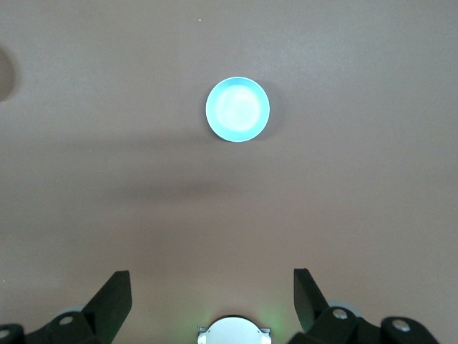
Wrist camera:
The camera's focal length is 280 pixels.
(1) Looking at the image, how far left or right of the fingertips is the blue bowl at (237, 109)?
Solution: 2.9 cm right, more or less.
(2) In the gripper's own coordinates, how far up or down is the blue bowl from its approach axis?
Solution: A correction of 14.0 cm up.
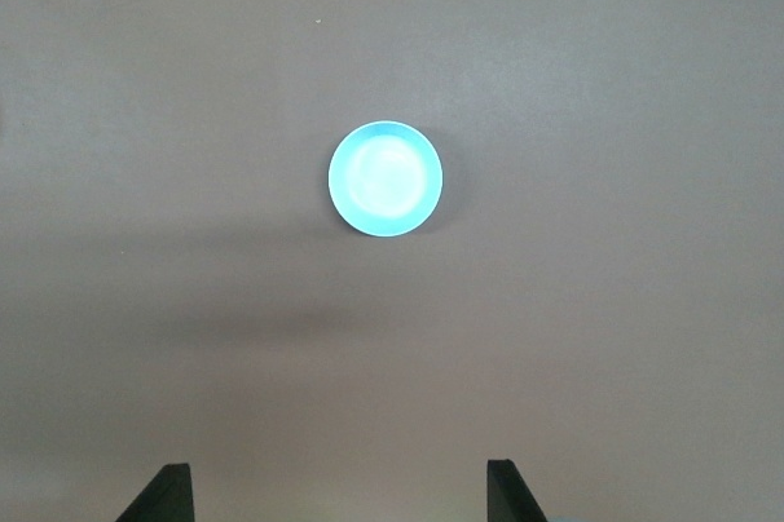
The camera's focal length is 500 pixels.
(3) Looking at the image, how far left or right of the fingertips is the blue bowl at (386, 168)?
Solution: 2.9 cm right, more or less.
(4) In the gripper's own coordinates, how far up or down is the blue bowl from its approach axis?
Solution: A correction of 14.5 cm up.
